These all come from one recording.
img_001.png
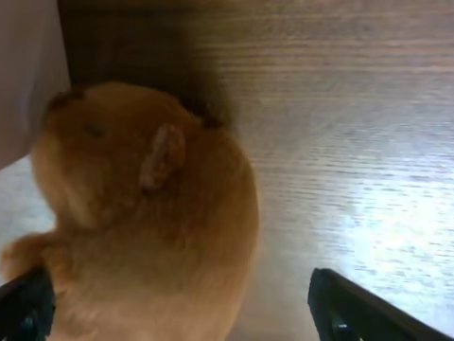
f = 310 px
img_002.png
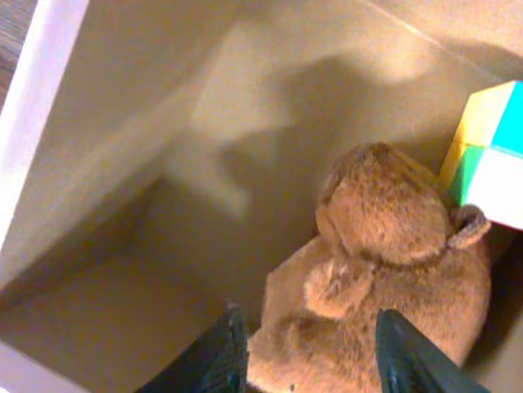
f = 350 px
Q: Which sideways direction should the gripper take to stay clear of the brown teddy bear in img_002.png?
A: left
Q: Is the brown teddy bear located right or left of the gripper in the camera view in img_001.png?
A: left
